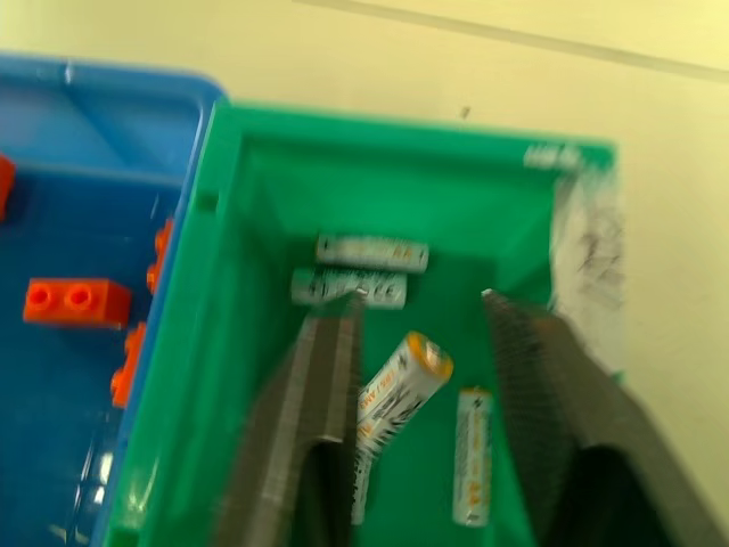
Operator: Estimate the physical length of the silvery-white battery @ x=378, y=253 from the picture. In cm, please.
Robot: Probably 5.0 cm.
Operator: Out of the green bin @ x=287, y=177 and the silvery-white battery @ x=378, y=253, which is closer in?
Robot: The green bin is closer to the camera.
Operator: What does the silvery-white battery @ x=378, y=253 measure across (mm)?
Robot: Maybe 13 mm.
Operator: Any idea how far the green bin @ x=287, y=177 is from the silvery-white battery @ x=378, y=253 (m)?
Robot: Looks like 0.060 m.
